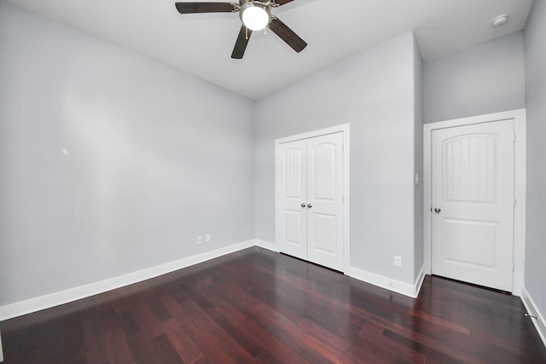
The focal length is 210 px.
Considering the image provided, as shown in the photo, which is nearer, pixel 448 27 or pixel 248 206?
pixel 448 27

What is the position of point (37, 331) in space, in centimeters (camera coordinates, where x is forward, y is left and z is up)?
(176, 202, -128)

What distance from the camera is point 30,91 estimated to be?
2018 millimetres

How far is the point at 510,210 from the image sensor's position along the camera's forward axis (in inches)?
90.6

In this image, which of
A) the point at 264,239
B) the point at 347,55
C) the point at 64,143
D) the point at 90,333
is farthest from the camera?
the point at 264,239

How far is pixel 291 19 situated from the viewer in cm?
212

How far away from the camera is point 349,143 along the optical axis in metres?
2.78

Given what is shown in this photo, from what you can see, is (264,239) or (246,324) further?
(264,239)

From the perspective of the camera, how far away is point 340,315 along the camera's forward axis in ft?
6.40

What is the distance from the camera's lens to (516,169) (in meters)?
2.25

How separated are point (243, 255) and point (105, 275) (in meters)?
1.85

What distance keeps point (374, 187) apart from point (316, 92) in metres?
1.66

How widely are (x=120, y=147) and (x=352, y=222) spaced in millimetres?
3113

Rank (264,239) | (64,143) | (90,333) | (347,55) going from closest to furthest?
1. (90,333)
2. (64,143)
3. (347,55)
4. (264,239)

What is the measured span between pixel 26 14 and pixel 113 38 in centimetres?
67

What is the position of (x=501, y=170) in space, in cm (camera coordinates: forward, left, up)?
(234, -260, 14)

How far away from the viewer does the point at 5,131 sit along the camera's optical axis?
191 centimetres

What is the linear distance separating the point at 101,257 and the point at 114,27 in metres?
2.58

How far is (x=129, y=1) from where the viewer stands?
1.92m

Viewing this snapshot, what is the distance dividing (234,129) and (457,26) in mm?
3214

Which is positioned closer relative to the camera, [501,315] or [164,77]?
[501,315]

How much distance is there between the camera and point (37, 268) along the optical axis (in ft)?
6.70

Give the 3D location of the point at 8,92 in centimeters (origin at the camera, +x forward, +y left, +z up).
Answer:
(192, 247, 84)
